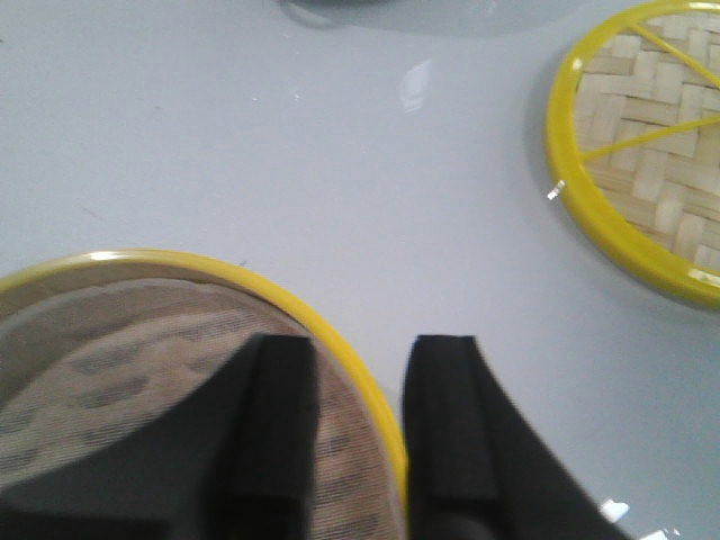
Which is farther away in this picture, the surface at column 210, row 101 or the surface at column 645, row 302?
A: the surface at column 645, row 302
B: the surface at column 210, row 101
Answer: B
Relative to the camera, is the surface at column 64, row 444 farther off than the surface at column 98, row 80?
A: No
B: Yes
Answer: A
Is the surface at column 686, row 440 set back farther from the camera than the surface at column 61, row 18?
A: No
B: Yes
Answer: A
